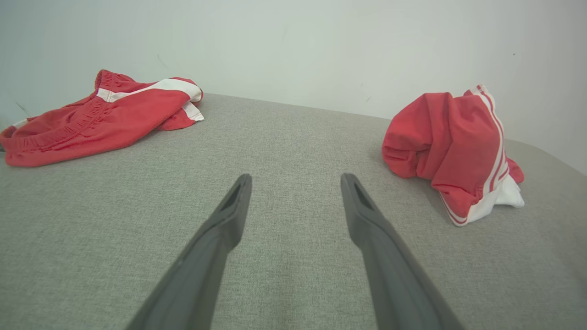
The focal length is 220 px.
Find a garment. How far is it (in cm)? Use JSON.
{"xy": [443, 141], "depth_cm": 24.0}
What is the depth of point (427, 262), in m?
0.212
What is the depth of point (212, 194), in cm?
23.3
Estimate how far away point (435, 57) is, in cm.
61.0
